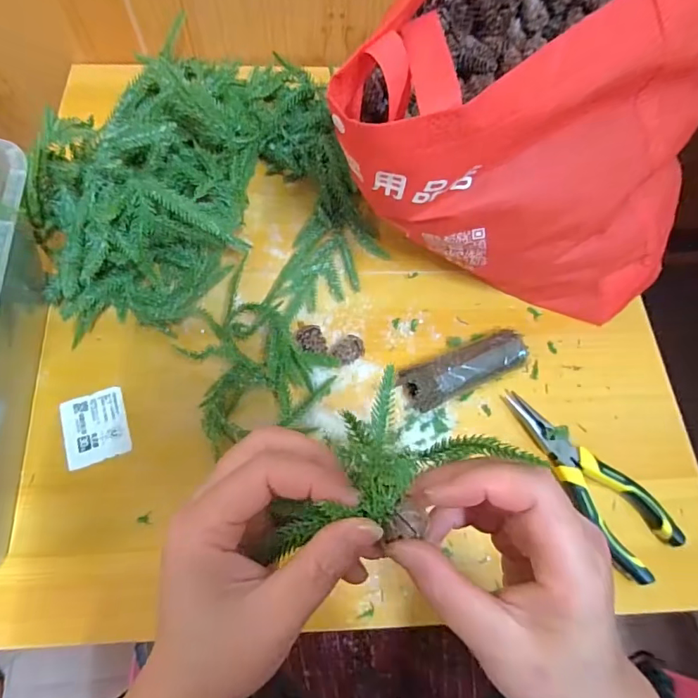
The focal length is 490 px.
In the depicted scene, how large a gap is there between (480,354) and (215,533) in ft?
0.950

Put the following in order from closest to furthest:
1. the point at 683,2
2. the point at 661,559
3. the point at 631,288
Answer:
the point at 683,2 → the point at 661,559 → the point at 631,288

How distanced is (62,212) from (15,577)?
27.2 cm

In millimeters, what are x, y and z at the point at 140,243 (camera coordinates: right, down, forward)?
(-166, -83, 386)

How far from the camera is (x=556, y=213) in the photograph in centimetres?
37.4

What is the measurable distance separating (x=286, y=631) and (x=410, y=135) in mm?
255

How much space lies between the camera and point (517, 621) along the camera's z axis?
0.184 m

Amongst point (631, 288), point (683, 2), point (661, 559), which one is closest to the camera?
point (683, 2)

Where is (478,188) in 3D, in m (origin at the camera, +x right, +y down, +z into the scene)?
(0.093, -0.115, 0.349)

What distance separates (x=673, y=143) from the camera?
379 millimetres

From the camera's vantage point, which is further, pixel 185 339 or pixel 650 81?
pixel 185 339

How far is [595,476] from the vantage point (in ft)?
1.277

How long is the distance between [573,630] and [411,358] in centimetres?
28.0

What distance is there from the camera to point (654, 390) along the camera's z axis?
43.0cm

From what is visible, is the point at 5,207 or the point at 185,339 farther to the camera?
the point at 185,339

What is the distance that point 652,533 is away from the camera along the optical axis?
0.380 metres

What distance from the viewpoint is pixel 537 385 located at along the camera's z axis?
0.431m

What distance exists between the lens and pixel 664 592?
1.229ft

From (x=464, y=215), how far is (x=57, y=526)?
39.1 centimetres

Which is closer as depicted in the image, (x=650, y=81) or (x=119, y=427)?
(x=650, y=81)

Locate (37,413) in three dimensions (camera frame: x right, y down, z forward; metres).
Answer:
(-0.258, 0.053, 0.403)

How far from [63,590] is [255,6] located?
0.604 metres

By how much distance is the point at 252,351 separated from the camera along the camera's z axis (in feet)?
1.395
